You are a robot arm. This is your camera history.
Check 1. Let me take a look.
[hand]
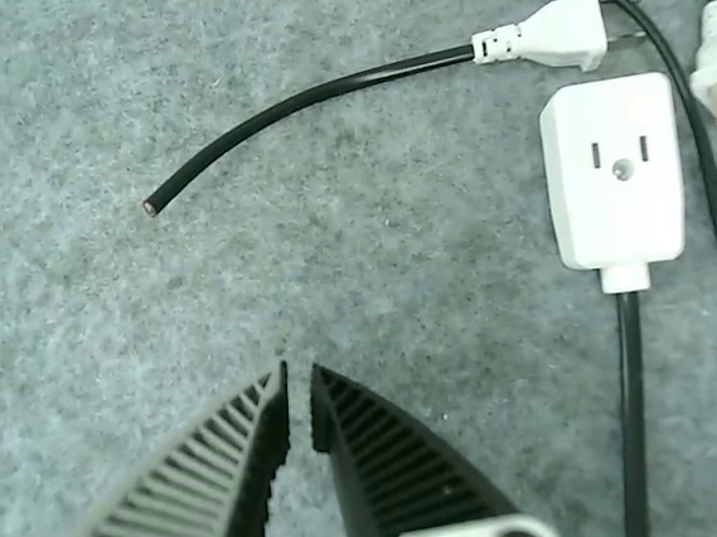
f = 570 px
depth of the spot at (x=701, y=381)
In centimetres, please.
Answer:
16 centimetres
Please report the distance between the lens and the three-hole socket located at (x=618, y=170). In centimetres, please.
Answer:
15 centimetres
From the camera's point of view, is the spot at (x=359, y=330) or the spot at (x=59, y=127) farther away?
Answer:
the spot at (x=59, y=127)
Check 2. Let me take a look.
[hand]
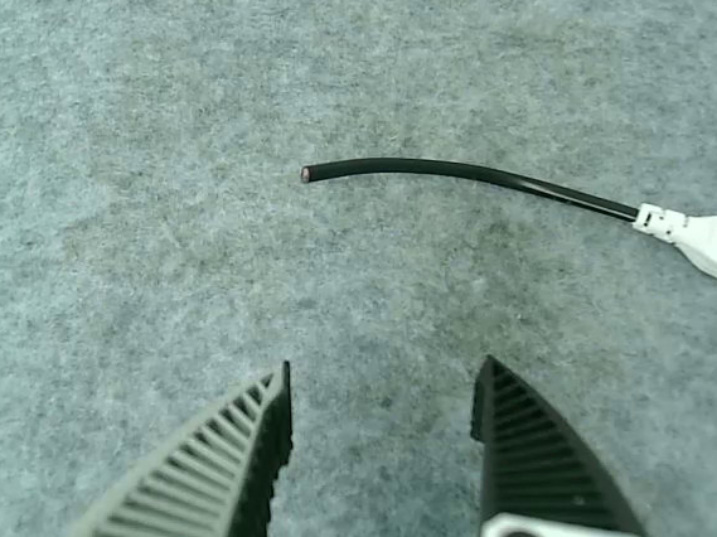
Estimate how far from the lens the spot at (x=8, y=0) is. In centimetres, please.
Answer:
25 centimetres
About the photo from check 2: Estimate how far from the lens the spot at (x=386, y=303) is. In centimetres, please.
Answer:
19 centimetres
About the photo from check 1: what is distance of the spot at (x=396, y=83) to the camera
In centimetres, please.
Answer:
20 centimetres
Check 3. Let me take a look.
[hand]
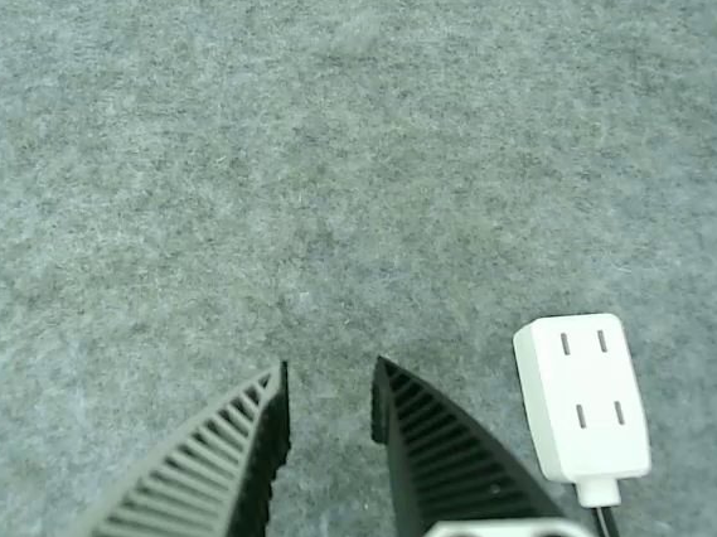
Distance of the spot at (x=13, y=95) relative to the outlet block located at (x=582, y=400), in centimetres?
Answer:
24 centimetres
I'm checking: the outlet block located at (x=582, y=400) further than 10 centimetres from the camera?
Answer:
yes
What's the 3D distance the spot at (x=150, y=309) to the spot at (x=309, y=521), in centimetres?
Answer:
9 centimetres
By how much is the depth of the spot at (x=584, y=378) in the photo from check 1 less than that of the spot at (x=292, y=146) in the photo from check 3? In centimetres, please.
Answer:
7 centimetres
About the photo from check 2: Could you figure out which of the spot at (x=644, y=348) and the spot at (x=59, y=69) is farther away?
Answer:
the spot at (x=59, y=69)
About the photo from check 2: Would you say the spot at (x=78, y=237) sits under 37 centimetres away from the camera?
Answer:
yes
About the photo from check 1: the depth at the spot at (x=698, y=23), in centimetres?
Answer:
19 centimetres
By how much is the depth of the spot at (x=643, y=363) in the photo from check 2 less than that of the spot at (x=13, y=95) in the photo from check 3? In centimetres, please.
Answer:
5 centimetres
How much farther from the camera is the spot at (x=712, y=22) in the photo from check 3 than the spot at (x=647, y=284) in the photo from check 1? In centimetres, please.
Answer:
13 centimetres
